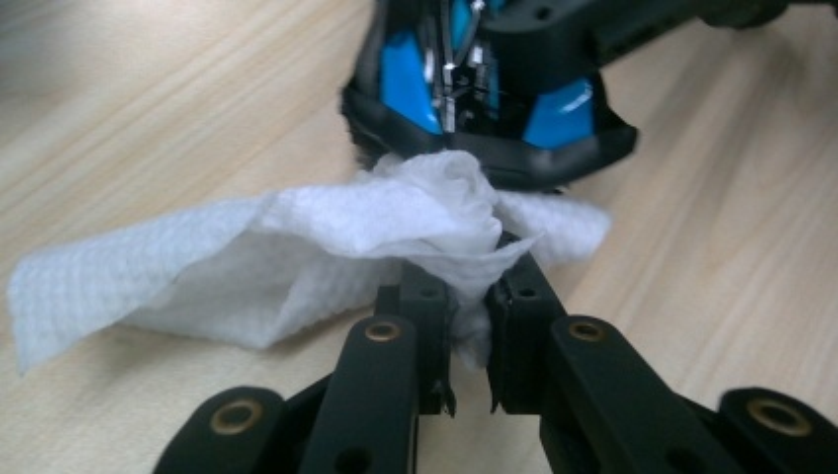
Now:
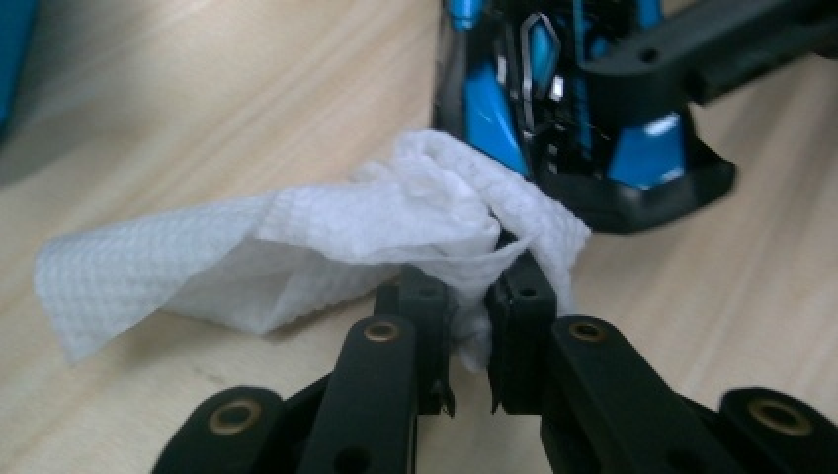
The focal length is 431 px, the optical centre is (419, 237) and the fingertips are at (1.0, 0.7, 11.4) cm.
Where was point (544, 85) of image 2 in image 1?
[462, 53]
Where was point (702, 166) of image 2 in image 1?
[608, 130]
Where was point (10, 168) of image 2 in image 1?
out of view
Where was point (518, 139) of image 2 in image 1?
[434, 103]
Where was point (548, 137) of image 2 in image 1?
[464, 102]
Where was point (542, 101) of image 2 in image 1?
[459, 68]
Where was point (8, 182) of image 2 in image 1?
out of view
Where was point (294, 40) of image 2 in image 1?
[227, 13]
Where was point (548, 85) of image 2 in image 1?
[466, 53]
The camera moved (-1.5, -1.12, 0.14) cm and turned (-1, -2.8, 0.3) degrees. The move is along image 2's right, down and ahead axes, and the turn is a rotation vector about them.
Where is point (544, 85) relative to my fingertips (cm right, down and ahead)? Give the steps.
Same point in image 1: (462, 53)
Lens distortion: small
Corrected for the turn = (462, 53) rotated by (1, 2.8, -0.3) degrees = (483, 43)
Shift in x = 483 - 544 = -61 px
Pixels from centre = 483 - 419 = 64 px
Depth = (focal length * move right - pixels from centre * move ahead) / shift = (431 * (-1.5) - 64 * 0.14) / (-61) = (-646.5 - 8.96) / (-61) = -655.46 / (-61) = 10.7 cm
Right of the camera = (x - centre x) * depth / focal length = (544 - 419) * 10.7 / 431 = 3.1 cm
Down from the camera = (y - centre y) * depth / focal length = (85 - 237) * 10.7 / 431 = -3.8 cm
From the fingertips = (right, down, depth) - fingertips = (3.1, -3.8, 10.7) - (1.0, 0.7, 11.4) = (2.1, -4.5, -0.7) cm
Between the fingers? no
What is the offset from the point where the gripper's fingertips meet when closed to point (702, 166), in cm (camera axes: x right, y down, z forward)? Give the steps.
Same point in image 1: (608, 130)
Lens distortion: small
Corrected for the turn = (608, 130) rotated by (1, 2.8, -0.3) degrees = (634, 118)
Shift in x = 634 - 702 = -68 px
Pixels from centre = 634 - 419 = 215 px
Depth = (focal length * move right - pixels from centre * move ahead) / shift = (431 * (-1.5) - 215 * 0.14) / (-68) = (-646.5 - 30.1) / (-68) = -676.6 / (-68) = 10.0 cm
Right of the camera = (x - centre x) * depth / focal length = (702 - 419) * 10.0 / 431 = 6.6 cm
Down from the camera = (y - centre y) * depth / focal length = (166 - 237) * 10.0 / 431 = -1.6 cm
From the fingertips = (right, down, depth) - fingertips = (6.6, -1.6, 10.0) - (1.0, 0.7, 11.4) = (5.6, -2.3, -1.4) cm
Between the fingers? no
